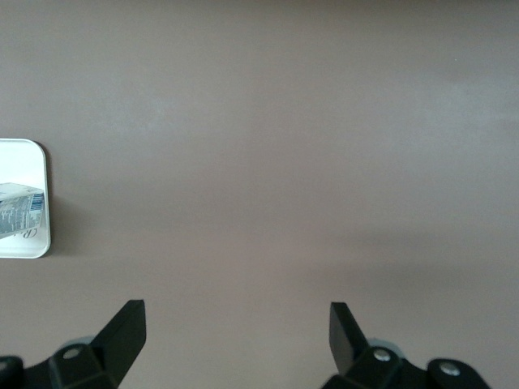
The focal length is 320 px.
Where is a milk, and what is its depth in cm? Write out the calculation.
Location: (17, 207)
Endpoints: (22, 185), (22, 232)
Span in the image = 232 − 185 = 47 px
Real span ≈ 8.3 cm
Distance from the camera = focal length × real span / span in the image = 320 × 8.3 / 47 = 56.5 cm
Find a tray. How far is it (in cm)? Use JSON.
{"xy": [20, 235], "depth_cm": 58.1}
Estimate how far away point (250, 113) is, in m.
0.556
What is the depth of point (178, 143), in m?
0.564
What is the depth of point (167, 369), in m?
0.621
